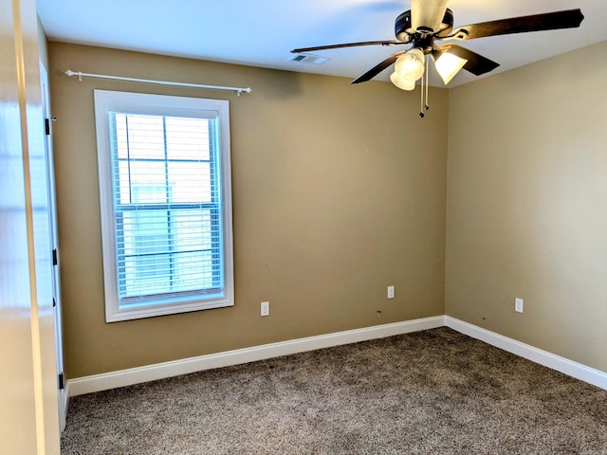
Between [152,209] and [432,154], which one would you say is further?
[432,154]

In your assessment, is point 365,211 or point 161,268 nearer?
point 161,268

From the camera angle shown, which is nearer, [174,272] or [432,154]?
[174,272]

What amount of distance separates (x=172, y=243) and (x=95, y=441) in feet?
4.45

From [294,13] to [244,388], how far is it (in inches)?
98.5

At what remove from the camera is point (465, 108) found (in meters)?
3.81

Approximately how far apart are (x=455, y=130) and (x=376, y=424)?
9.32ft

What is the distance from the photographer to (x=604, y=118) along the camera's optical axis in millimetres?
2760

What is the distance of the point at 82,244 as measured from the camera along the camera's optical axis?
2.79 metres

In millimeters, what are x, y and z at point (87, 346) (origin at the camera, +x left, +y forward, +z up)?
(1545, 2844, -853)

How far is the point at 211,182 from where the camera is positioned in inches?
124

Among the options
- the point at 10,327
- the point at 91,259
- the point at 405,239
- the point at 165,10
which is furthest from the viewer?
the point at 405,239

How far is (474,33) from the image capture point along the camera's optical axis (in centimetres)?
182

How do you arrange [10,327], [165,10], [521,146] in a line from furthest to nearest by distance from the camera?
[521,146]
[165,10]
[10,327]

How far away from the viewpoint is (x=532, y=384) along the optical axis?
2.90 meters

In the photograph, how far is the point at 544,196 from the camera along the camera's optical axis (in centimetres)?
318

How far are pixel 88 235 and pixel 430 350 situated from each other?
294 cm

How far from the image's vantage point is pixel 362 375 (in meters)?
3.07

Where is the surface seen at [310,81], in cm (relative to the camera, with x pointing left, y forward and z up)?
(-6, 340, 126)

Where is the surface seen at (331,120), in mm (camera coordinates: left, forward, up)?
(-247, 3502, 941)

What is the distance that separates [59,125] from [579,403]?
394 cm

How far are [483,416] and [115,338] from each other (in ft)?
8.45

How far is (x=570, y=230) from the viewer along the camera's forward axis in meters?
3.02
